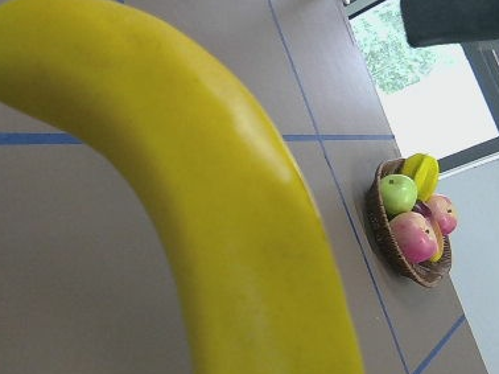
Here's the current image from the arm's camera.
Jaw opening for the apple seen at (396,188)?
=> 6.0 centimeters
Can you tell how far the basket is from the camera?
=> 107.5 centimeters
